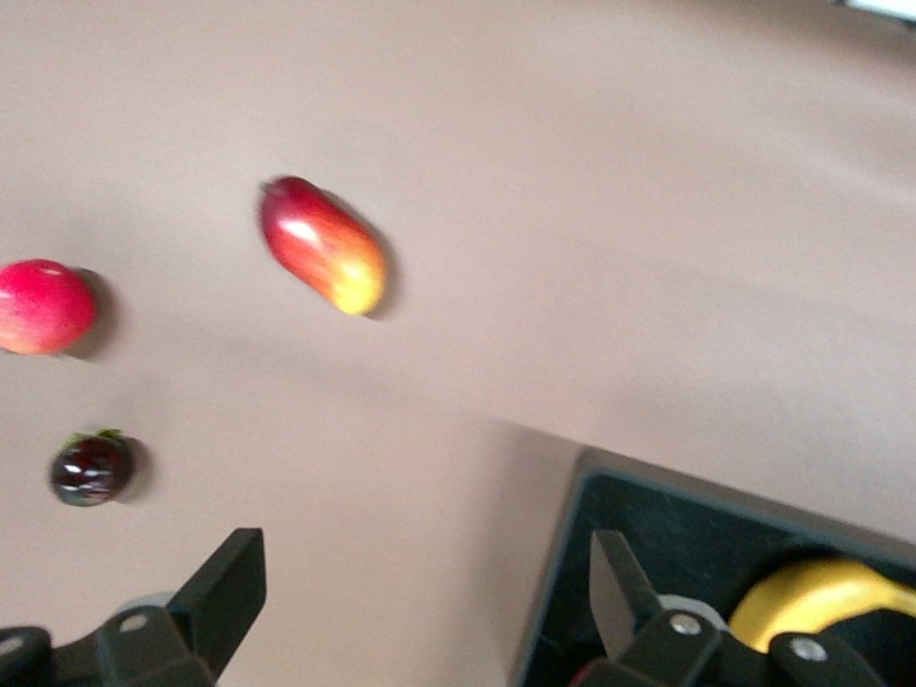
From the hand's current position, the apple at (46, 299) is to the left.
The approach depth from the fingertips to the apple at (46, 299) is about 28.4cm.
In the wrist camera frame, the gripper points at the apple at (46, 299) by going up.
